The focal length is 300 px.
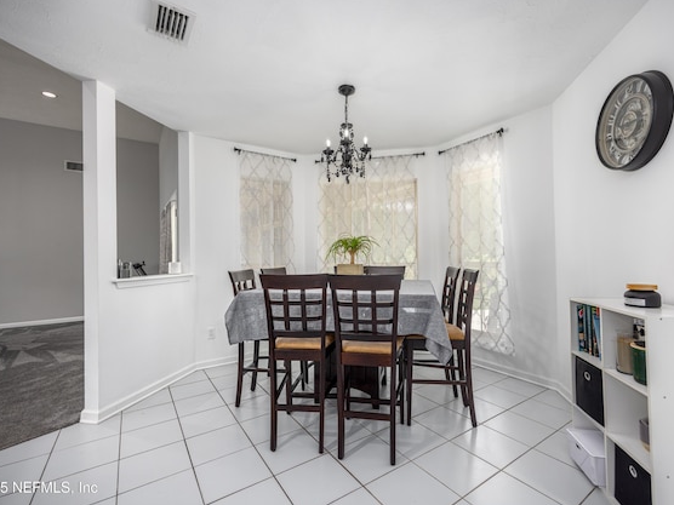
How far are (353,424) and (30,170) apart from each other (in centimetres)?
612

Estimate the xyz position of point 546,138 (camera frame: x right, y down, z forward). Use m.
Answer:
(1.89, -1.03, 2.65)

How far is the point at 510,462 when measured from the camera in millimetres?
1705

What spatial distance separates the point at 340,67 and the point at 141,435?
290cm

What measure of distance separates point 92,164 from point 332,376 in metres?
2.48

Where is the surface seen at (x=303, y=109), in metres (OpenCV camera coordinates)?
(-0.30, -1.34, 2.87)

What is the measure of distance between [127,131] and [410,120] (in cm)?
474

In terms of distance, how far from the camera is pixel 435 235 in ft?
12.1

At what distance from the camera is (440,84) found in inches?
94.2

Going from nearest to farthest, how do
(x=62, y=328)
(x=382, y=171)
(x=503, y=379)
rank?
(x=503, y=379) → (x=382, y=171) → (x=62, y=328)

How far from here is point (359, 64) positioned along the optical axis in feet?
7.04

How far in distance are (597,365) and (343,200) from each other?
3.05 meters

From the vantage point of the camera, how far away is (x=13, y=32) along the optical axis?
189cm

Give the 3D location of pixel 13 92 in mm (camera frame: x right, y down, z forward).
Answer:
(-3971, -1973, 3961)

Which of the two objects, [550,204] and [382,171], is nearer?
[550,204]

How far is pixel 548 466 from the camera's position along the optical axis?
165 centimetres

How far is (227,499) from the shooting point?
4.98ft

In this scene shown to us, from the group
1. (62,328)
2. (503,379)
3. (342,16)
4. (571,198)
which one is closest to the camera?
(342,16)

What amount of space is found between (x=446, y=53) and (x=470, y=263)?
203cm

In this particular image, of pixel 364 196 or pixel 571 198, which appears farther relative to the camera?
pixel 364 196

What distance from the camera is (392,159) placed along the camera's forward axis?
3.86m

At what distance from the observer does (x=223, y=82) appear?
8.01ft

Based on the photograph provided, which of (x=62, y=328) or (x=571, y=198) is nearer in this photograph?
(x=571, y=198)
